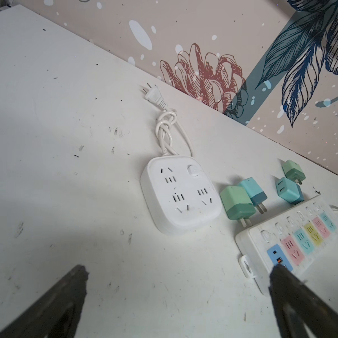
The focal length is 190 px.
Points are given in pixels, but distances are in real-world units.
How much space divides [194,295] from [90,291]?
0.353 ft

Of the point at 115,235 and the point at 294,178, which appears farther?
the point at 294,178

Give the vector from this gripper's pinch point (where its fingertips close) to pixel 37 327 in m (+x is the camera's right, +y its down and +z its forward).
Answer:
(-0.047, 0.000, -0.029)

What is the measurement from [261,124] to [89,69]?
19.37 inches

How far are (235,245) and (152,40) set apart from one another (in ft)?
1.427

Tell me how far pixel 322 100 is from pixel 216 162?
0.416 meters

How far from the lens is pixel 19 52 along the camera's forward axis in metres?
0.294

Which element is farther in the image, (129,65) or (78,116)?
(129,65)

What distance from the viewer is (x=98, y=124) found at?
0.935 feet

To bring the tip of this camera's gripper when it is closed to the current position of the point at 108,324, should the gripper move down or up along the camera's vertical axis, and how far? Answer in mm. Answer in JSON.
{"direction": "down", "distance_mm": 73}

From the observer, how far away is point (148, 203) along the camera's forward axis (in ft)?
0.789

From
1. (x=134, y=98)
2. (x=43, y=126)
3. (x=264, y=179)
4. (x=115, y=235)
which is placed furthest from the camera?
(x=264, y=179)

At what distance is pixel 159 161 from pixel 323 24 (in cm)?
48.2

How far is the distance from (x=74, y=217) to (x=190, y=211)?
12.7 cm

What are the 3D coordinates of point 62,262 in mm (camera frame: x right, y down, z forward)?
(-94, 78, 175)

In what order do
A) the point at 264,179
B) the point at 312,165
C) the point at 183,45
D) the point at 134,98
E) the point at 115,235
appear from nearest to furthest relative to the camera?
the point at 115,235 < the point at 134,98 < the point at 264,179 < the point at 183,45 < the point at 312,165

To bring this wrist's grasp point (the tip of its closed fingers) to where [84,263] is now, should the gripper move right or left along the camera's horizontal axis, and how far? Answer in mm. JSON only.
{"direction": "left", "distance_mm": 82}

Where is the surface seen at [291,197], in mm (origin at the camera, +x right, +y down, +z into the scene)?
(258, 56, 388)

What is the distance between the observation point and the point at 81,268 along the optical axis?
95 mm

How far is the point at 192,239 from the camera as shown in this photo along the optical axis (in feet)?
0.812

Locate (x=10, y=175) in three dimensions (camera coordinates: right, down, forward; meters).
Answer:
(-0.157, 0.006, 0.196)

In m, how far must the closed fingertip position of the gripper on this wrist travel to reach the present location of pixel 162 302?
0.122

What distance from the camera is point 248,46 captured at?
1.433 ft

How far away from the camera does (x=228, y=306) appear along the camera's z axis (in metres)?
0.218

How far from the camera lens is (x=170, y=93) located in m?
0.438

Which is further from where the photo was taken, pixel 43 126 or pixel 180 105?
pixel 180 105

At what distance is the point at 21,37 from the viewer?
1.038 feet
